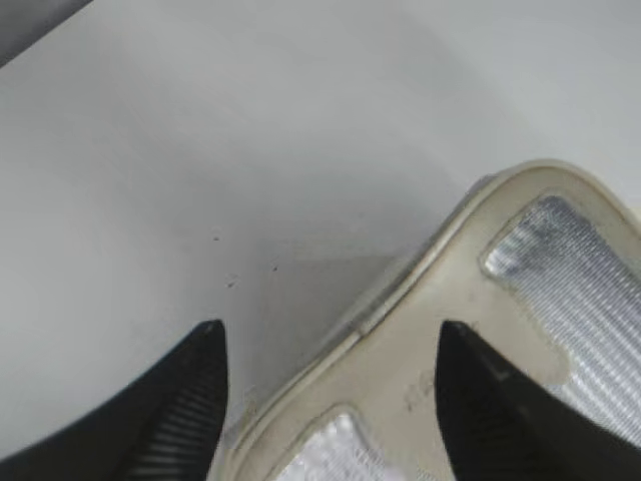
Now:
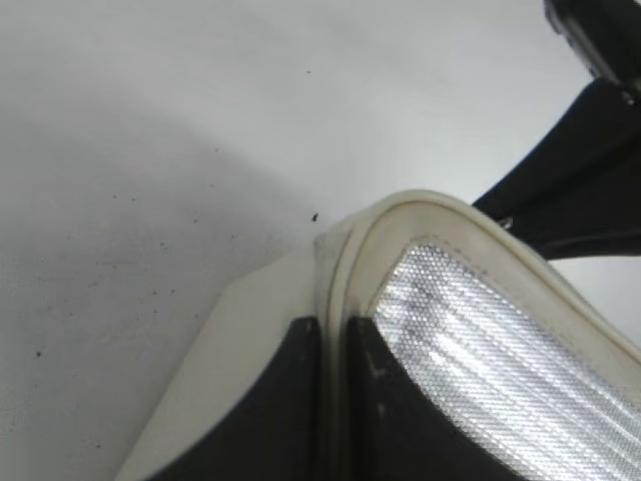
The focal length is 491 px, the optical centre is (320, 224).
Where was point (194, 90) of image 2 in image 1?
[408, 112]
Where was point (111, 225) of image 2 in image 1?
[339, 193]
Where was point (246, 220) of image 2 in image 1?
[429, 206]
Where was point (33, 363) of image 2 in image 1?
[281, 267]
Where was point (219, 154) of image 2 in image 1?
[418, 157]
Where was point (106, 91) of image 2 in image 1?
[351, 108]
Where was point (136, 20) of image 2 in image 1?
[378, 63]
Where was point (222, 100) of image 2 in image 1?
[427, 120]
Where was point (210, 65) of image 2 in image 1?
[422, 96]
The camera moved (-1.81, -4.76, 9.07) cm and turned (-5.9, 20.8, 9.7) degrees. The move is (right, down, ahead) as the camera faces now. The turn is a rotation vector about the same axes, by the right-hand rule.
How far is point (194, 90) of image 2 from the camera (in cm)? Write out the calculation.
In image 1: (408, 112)
Lens distortion: small
With the camera's turn undone = (408, 112) rotated by (5.9, -20.8, -9.7) degrees = (203, 57)
Disparity in y = 57 − 90 = -33 px
Pixels from centre = 57 − 224 = -167 px
Depth = (focal length × move down − pixels from centre × move ahead) / disparity = (491 × (-4.76) − (-167) × 9.07) / (-33) = (-2337.16 − (-1514.69)) / (-33) = -822.47 / (-33) = 24.9 cm
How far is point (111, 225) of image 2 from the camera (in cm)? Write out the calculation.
In image 1: (339, 193)
Lens distortion: small
With the camera's turn undone = (339, 193) rotated by (5.9, -20.8, -9.7) degrees = (144, 151)
Disparity in y = 151 − 225 = -74 px
Pixels from centre = 151 − 224 = -73 px
Depth = (focal length × move down − pixels from centre × move ahead) / disparity = (491 × (-4.76) − (-73) × 9.07) / (-74) = (-2337.16 − (-662.11)) / (-74) = -1675.05 / (-74) = 22.6 cm
